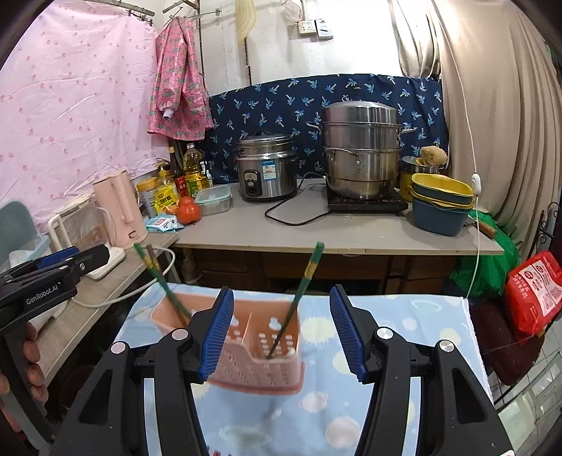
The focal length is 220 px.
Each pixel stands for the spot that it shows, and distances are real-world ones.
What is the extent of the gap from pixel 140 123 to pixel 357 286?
123.0cm

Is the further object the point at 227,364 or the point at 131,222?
the point at 131,222

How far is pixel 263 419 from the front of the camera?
0.22 metres

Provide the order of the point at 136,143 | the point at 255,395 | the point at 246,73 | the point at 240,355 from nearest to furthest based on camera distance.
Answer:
the point at 240,355 < the point at 255,395 < the point at 136,143 < the point at 246,73

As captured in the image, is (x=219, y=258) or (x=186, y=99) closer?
(x=219, y=258)

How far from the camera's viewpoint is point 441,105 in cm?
68.9

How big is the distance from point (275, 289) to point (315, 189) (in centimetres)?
46.8

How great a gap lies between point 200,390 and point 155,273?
7.81 inches

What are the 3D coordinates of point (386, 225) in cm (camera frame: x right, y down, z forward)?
(32.3, -0.9, 62.5)

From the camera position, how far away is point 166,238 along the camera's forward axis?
625mm

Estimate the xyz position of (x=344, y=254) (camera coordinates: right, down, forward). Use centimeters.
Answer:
(16.2, 6.6, 54.4)

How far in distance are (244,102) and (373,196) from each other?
2.487 ft

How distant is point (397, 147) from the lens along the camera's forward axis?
61.8 centimetres

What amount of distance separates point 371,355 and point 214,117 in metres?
1.21

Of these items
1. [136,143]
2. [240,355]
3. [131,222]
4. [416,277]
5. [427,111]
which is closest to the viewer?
[240,355]

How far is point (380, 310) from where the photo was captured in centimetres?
37.4

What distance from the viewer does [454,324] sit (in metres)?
0.29

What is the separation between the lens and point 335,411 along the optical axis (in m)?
0.22

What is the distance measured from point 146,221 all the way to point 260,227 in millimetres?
481

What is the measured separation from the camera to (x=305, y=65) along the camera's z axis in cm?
90.2

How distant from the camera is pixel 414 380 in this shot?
0.747ft

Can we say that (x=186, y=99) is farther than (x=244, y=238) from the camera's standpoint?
Yes

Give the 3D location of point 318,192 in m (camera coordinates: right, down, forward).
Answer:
(0.161, -0.156, 0.943)
